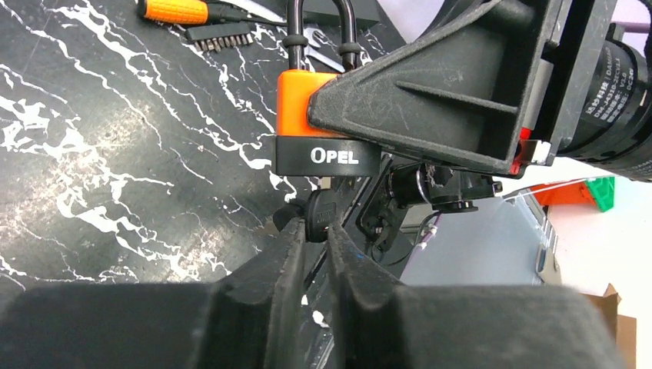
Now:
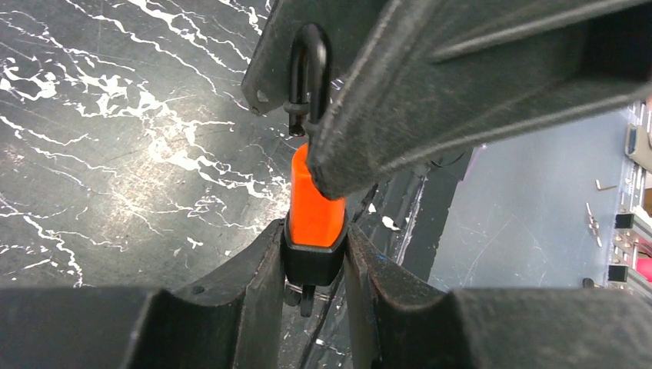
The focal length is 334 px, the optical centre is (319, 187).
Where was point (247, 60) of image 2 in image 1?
[207, 119]
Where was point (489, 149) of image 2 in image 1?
[427, 251]
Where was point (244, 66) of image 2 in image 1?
[202, 125]
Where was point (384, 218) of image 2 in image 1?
[315, 313]
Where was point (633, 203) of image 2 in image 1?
hidden
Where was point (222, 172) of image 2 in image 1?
[145, 240]
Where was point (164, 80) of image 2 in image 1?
[102, 121]
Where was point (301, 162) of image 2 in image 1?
moved
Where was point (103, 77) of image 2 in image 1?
[22, 101]
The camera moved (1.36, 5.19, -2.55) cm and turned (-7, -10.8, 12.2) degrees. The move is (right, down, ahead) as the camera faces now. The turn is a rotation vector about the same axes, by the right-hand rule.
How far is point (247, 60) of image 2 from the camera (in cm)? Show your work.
Same point in image 1: (207, 119)
Lens distortion: small
With the camera's turn undone = (207, 119) rotated by (7, 10.8, -12.2) degrees = (255, 98)
Disparity in y = 98 - 60 = 38 px
Pixels from centre = 98 - 187 = -89 px
Depth = (focal length * move down - pixels from centre * move ahead) / disparity = (334 * 5.19 - (-89) * (-2.55)) / 38 = (1733.46 - 226.95) / 38 = 1506.51 / 38 = 39.6 cm
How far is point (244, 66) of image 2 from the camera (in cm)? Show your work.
Same point in image 1: (202, 125)
Lens distortion: small
With the camera's turn undone = (202, 125) rotated by (7, 10.8, -12.2) degrees = (252, 105)
Disparity in y = 105 - 66 = 39 px
Pixels from centre = 105 - 187 = -82 px
Depth = (focal length * move down - pixels from centre * move ahead) / disparity = (334 * 5.19 - (-82) * (-2.55)) / 39 = (1733.46 - 209.1) / 39 = 1524.36 / 39 = 39.1 cm
